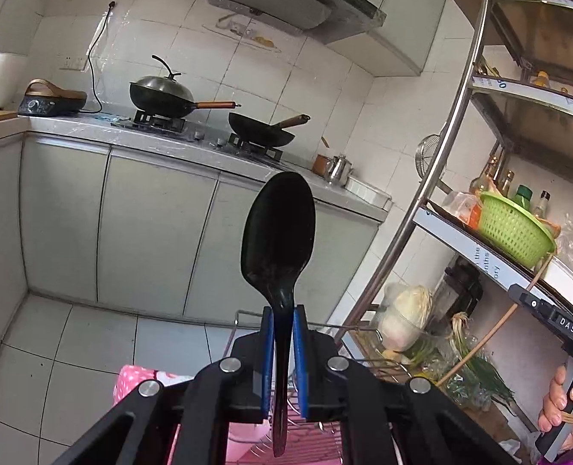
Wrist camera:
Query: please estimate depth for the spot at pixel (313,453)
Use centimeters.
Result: 29.8 centimeters
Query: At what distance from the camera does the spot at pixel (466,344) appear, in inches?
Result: 21.3 inches
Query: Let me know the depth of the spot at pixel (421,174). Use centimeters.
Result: 61.6 centimeters
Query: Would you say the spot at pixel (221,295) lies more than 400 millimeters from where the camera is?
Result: yep
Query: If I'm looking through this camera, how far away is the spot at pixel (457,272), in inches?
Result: 26.4 inches
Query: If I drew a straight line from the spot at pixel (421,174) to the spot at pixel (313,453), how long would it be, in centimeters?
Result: 66.2 centimeters
